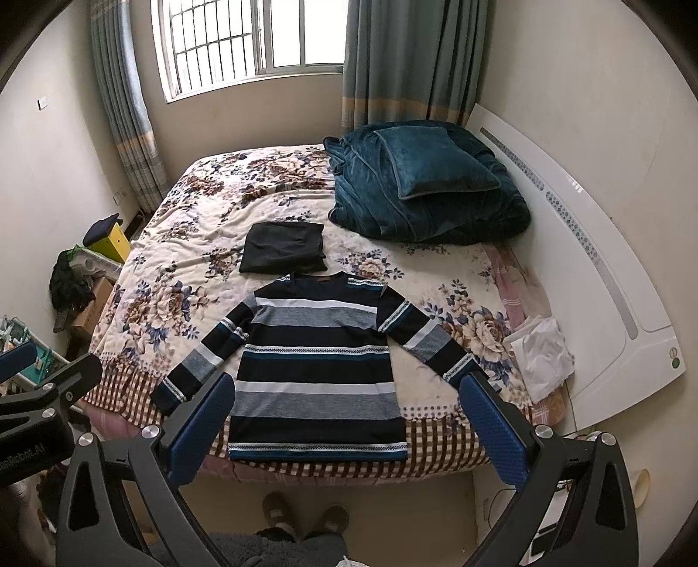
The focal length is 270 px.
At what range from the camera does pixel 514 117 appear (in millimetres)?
1179

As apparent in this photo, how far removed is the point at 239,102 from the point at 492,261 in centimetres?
210.7

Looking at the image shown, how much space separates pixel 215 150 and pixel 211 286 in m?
1.50

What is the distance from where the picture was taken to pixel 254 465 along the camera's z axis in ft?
2.13

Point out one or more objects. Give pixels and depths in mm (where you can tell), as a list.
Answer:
- long-sleeved striped sweater [316,367]
- folded black garment [284,254]: 1094 mm

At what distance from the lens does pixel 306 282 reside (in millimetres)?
1080

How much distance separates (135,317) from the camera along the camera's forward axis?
35.62 inches

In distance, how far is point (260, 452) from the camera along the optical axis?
661 millimetres

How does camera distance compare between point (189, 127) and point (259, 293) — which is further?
point (189, 127)

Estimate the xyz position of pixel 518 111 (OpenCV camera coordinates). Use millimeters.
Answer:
(1089, -1131, 1106)

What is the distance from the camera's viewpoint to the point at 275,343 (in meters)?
0.92

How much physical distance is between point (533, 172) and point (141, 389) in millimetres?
2203

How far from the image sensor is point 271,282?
1.06m

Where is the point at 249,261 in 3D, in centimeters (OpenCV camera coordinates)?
(-42.9, -11.5, 107.1)

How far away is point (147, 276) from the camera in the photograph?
3.442 feet

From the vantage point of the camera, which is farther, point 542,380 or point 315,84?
point 315,84

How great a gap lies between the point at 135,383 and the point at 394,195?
4.757 ft
